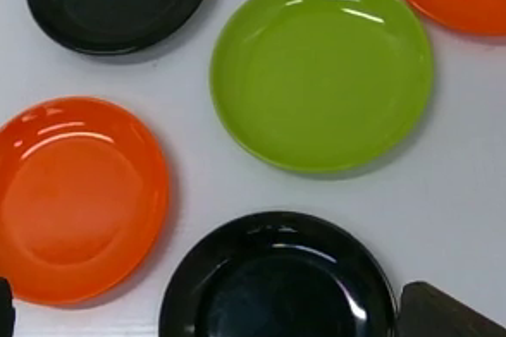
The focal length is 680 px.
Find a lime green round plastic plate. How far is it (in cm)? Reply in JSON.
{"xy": [322, 61], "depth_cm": 47.9}
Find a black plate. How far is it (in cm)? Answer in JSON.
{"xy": [279, 310], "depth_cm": 43.6}
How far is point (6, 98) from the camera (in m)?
0.518
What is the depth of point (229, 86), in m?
0.482
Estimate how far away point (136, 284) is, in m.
0.460
